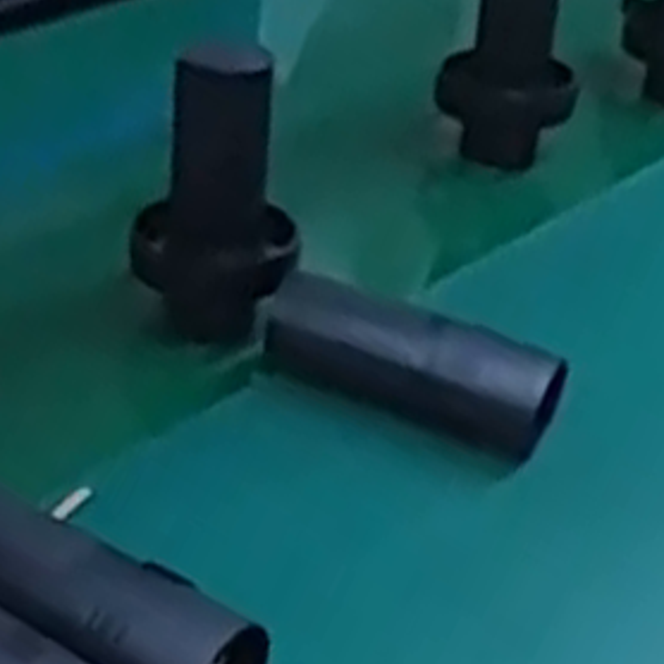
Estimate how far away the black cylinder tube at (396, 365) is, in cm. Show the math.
Opposite edges: (266, 305), (552, 415)
True size: about 16.9 cm
Size in the image = sqrt((552 - 266)^2 + (415 - 305)^2) = 306 px
Focal length: about 1740 px
Depth = focal length * true size / size in the image = 1740 * 16.9 / 306 = 96.1 cm
